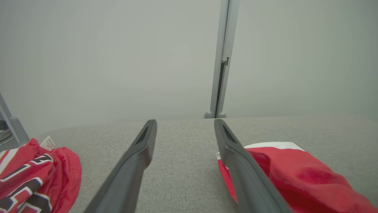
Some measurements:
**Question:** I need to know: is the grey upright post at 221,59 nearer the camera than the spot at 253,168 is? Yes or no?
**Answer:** no

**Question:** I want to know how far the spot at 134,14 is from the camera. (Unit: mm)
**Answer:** 528 mm, roughly.

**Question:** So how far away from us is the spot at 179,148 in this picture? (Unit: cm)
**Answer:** It's about 29.2 cm away.

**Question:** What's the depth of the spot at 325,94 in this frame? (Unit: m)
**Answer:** About 0.733 m from the camera.

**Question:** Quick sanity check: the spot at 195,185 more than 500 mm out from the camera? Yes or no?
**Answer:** no

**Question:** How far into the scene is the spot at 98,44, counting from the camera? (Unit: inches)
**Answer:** Roughly 22.0 in from the viewpoint.

